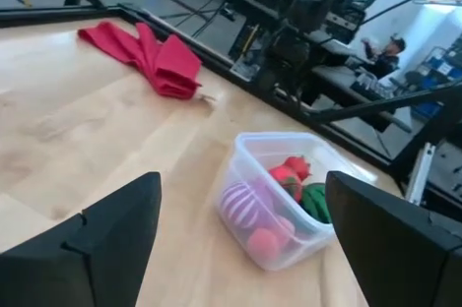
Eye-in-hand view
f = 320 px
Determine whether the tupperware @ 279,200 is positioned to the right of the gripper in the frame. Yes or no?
Yes.

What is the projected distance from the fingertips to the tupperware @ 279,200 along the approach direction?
About 5 inches.

